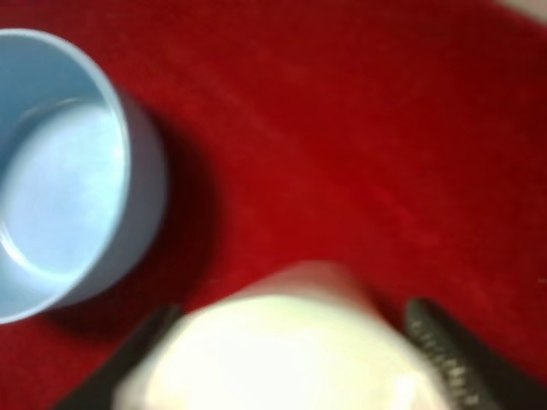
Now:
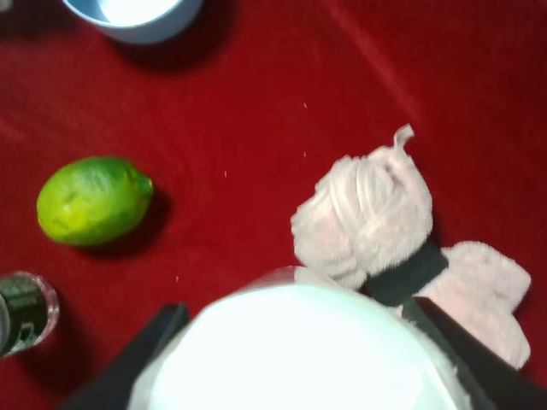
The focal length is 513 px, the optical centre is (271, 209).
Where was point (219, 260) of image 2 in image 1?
out of view
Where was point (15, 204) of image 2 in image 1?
out of view
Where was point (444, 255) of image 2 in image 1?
out of view
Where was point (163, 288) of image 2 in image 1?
out of view
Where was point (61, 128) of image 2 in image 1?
out of view
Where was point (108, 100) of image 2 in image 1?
[18, 385]
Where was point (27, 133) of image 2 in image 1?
out of view
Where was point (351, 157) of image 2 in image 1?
out of view
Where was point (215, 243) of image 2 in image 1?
out of view
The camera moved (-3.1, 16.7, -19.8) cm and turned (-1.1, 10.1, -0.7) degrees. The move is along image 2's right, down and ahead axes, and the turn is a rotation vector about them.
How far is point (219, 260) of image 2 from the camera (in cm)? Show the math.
Same point in image 1: out of view, so can't triangulate
Estimated depth ≈ 41.1 cm
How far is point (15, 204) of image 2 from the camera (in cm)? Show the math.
Same point in image 1: out of view, so can't triangulate
Estimated depth ≈ 42.3 cm
